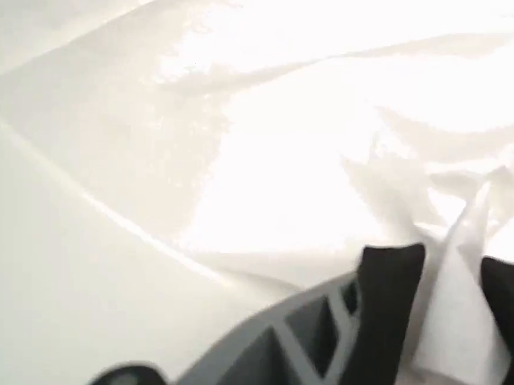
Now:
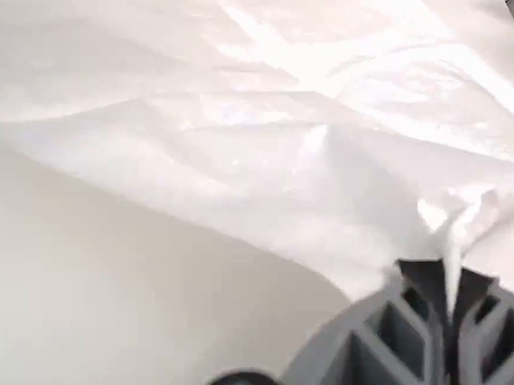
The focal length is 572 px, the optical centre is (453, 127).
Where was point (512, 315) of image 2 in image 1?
on the gripper
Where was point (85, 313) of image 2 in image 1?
out of view
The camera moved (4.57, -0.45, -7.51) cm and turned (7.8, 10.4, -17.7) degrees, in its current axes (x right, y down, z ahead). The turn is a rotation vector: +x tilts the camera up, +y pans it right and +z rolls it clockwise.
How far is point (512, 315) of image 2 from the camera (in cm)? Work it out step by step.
Same point in image 1: it moves with the camera, so can't triangulate
Depth ≈ 10.2 cm
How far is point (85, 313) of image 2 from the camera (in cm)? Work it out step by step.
Same point in image 1: out of view, so can't triangulate
Depth ≈ 15.0 cm
